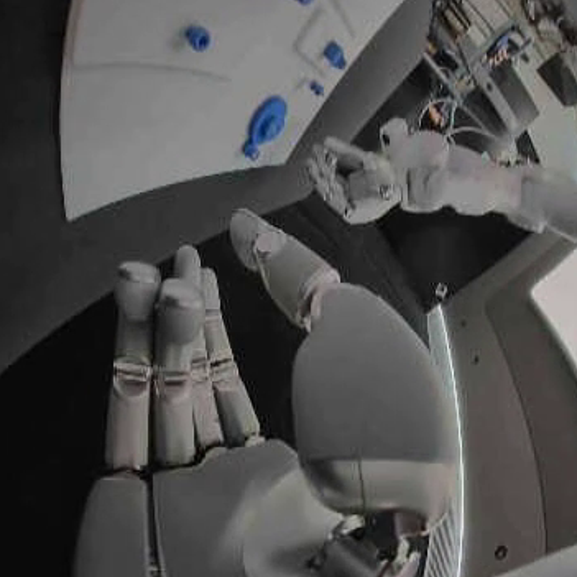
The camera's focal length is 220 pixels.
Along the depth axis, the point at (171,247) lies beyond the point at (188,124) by 0.16m.
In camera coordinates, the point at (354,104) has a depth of 0.48m.
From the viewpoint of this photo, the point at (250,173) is 0.39m away.
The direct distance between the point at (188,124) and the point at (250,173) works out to 0.21m.
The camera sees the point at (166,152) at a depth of 0.19m.
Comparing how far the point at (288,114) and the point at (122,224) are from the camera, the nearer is the point at (122,224).
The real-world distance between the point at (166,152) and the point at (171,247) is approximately 0.19m.
